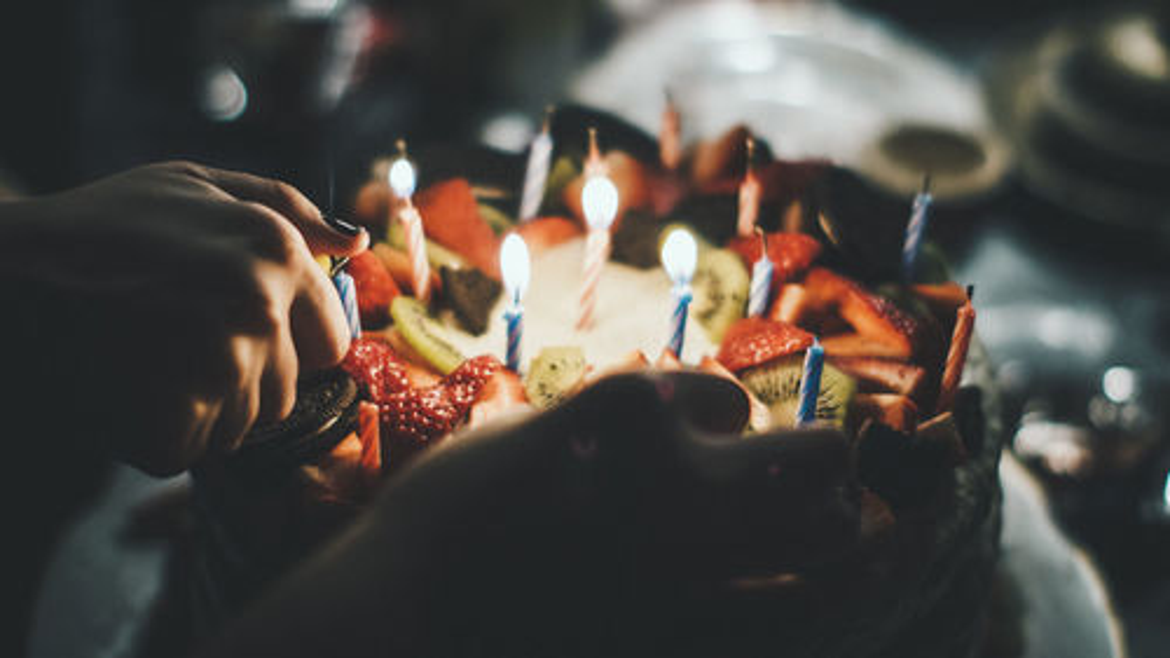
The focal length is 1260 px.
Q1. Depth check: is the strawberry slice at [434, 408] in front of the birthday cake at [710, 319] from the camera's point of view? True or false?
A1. True.

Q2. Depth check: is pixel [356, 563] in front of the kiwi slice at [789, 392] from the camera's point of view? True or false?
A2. True.

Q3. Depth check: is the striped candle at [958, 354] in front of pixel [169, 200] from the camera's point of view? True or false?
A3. False.

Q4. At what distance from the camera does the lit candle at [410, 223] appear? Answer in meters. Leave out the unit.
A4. 0.377

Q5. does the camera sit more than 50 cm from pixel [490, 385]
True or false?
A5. False.

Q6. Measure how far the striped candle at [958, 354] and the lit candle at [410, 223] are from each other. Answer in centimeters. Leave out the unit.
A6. 16.4

